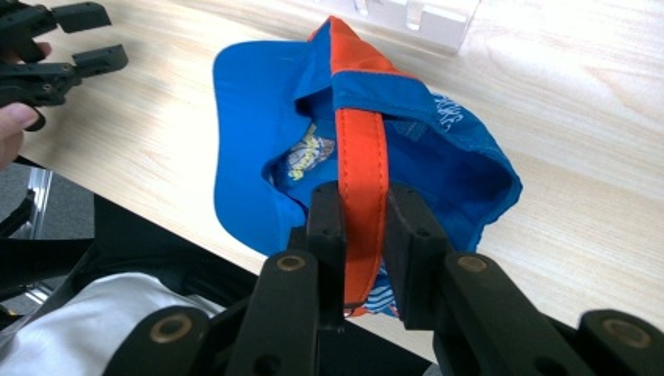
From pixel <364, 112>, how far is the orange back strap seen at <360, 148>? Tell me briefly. Pixel <364, 112> and the orange back strap seen at <360, 148> sit about 2 centimetres from each other.
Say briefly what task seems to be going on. picking up or handling a cap
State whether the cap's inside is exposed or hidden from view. exposed
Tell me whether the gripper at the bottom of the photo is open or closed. mostly closed, around the strap
